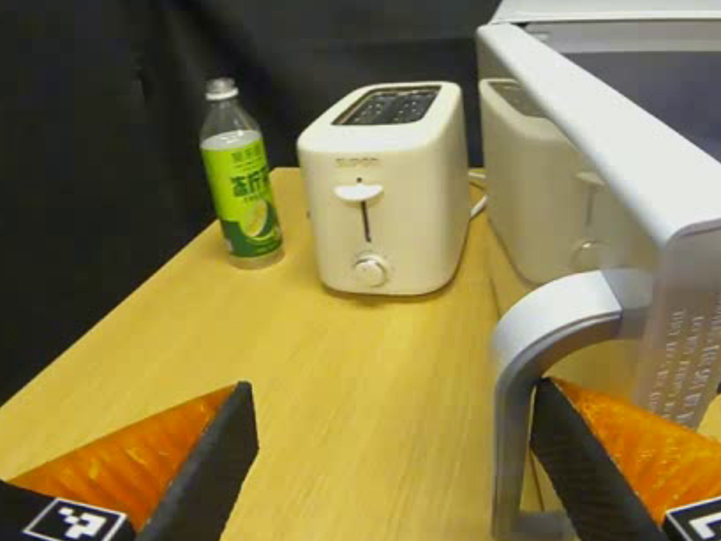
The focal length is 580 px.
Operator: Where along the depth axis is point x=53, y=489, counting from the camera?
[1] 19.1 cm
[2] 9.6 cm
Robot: [2] 9.6 cm
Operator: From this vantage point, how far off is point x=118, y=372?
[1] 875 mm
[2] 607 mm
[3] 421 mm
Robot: [3] 421 mm
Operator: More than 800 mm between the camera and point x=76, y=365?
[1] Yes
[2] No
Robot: [2] No
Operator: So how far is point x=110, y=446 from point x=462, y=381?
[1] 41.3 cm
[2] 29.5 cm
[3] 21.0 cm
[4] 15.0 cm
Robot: [2] 29.5 cm
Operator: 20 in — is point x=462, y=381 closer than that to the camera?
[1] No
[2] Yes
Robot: [2] Yes
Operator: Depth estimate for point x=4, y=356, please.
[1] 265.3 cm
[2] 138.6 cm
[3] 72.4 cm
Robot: [3] 72.4 cm
